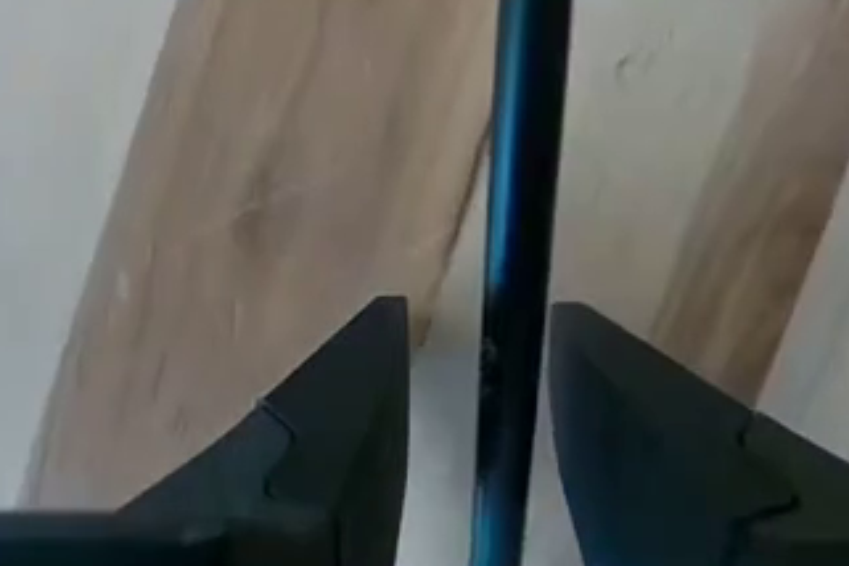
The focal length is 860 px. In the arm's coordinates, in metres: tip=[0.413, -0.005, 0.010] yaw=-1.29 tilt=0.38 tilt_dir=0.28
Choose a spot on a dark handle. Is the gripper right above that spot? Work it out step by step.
Dark handle: pixel (509, 189)
Where the gripper would land: (495, 346)
Error right in the picture ≈ 0.000 m
Error up in the picture ≈ 0.020 m
Picture right, in the arm's axes = (cos(yaw), sin(yaw)) = (cos(-1.29), sin(-1.29)) = (0.277, -0.961)
Picture up, in the arm's axes = (-sin(yaw), cos(yaw)) = (0.961, 0.277)
Move = error right × picture right + error up × picture up = 0.000 × (0.277, -0.961) + 0.020 × (0.961, 0.277) = (0.019, 0.006) m
Target = tip + move = (0.413, -0.005) + (0.019, 0.006) = (0.432, 0.001) m
Length of the move = √(0.019² + 0.006²) = 0.01992 m
Lined up (within 0.02 m)? 0.01992 < 0.02, so yes
